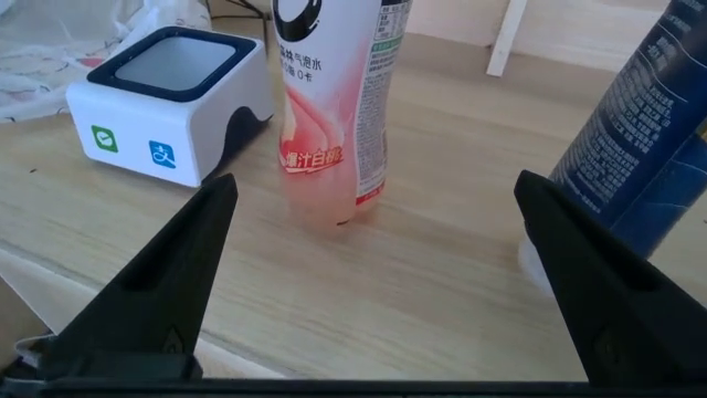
Q: Out of the surface at (417, 111) and the scanner at (166, 105), which is closer in?
A: scanner at (166, 105)
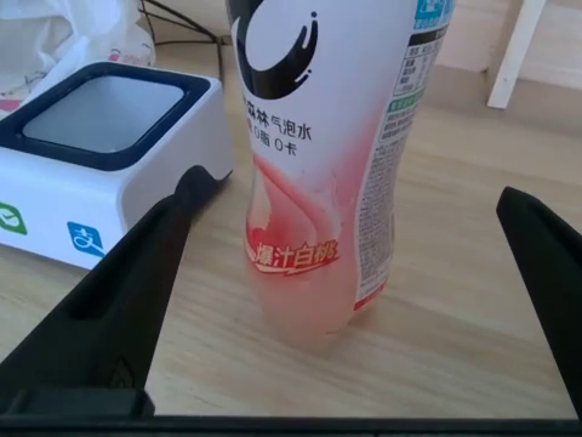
Q: Out of the surface at (86, 186) and the surface at (240, 32), which is closer in?
A: surface at (240, 32)
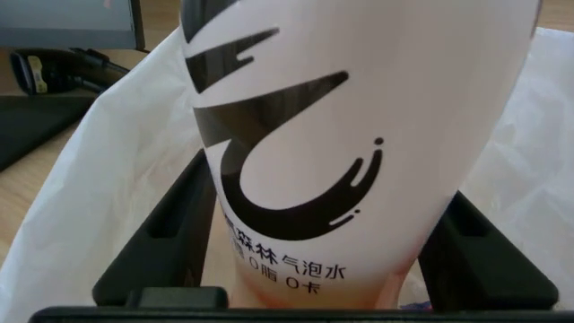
Q: Out of the surface at (558, 41) and the surface at (526, 213), which is closer in?
A: surface at (558, 41)
